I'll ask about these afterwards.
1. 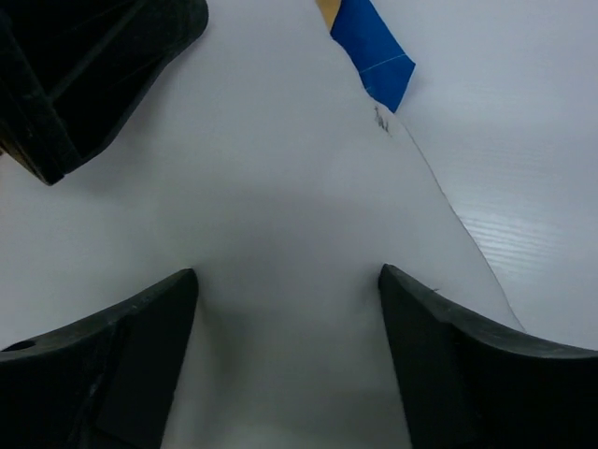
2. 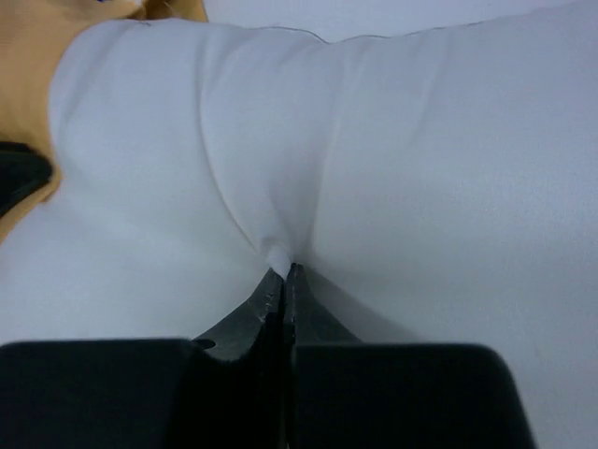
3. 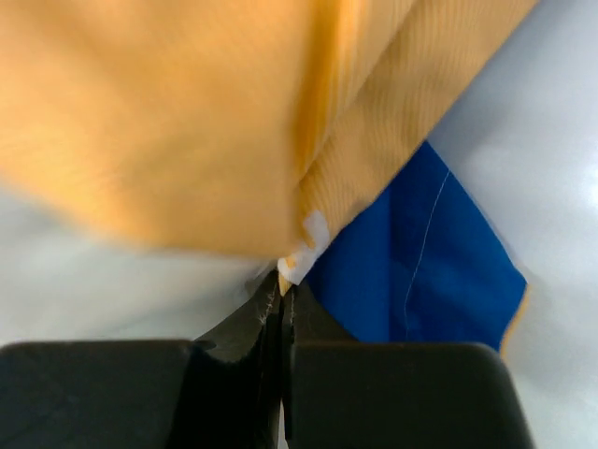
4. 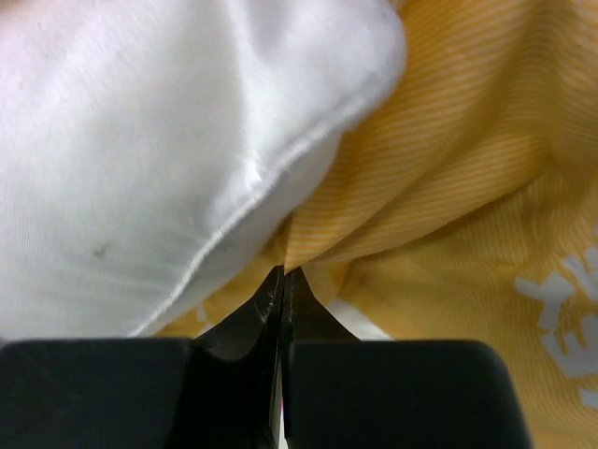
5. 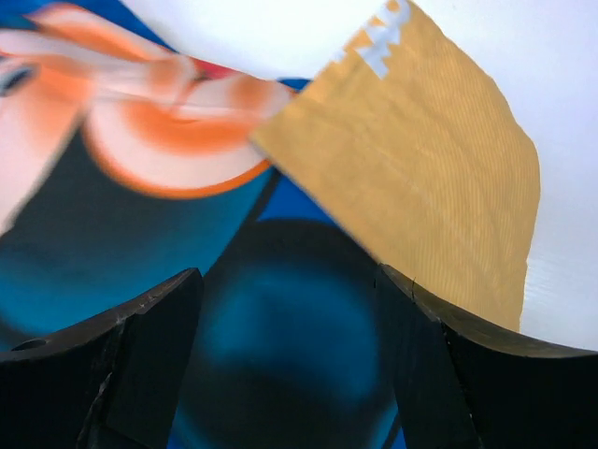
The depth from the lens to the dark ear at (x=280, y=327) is 0.167 m.
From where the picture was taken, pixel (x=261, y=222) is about 0.183 m away.
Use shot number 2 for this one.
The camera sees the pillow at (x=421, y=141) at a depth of 0.141 m.
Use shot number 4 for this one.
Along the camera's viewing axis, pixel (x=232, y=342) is 0.075 m out.
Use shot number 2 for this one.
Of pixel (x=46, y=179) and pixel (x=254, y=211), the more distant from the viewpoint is pixel (x=46, y=179).
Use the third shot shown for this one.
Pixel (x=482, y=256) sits 0.135 m from the camera.
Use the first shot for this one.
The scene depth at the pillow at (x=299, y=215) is 0.152 m.
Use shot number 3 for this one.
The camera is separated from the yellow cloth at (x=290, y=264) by 0.128 m.
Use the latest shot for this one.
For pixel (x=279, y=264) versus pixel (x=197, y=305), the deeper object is pixel (x=279, y=264).
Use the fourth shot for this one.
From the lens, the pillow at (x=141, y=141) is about 0.119 m away.
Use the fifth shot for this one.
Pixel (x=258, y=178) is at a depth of 0.188 m.
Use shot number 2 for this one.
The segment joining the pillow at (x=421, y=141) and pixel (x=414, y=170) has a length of 0.013 m.
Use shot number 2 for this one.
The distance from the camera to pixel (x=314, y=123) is 0.153 m.
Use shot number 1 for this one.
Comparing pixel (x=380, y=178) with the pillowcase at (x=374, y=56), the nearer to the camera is pixel (x=380, y=178).
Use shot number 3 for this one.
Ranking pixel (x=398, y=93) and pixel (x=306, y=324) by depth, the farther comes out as pixel (x=398, y=93).
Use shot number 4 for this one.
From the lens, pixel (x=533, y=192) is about 0.137 m away.
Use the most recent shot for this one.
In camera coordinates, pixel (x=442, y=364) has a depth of 0.080 m.
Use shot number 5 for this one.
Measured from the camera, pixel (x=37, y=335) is 0.199 m away.
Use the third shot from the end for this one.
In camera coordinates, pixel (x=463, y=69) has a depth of 0.128 m.
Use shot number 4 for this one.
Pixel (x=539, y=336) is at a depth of 0.141 m.
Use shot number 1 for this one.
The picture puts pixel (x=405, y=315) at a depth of 0.113 m.
